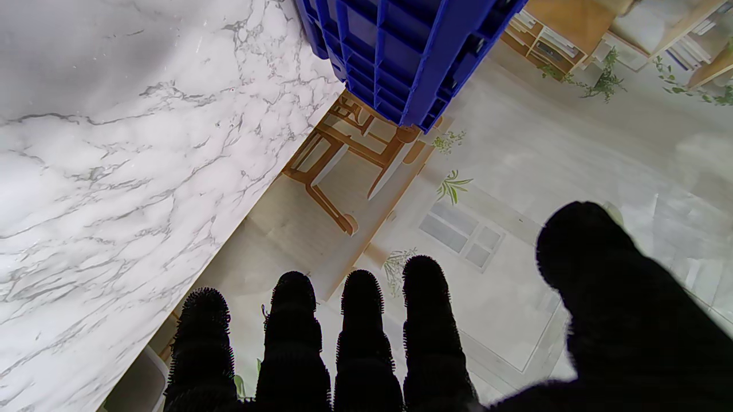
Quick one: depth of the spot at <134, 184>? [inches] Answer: Looks like 9.1 in.
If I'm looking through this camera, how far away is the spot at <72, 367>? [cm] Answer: Roughly 32.3 cm from the viewpoint.
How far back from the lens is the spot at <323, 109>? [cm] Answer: I'd say 47.3 cm.
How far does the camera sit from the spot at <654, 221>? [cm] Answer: Its depth is about 64.5 cm.
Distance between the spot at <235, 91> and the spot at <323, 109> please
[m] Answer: roughly 0.224 m
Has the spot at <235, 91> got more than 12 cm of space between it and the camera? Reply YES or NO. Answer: YES
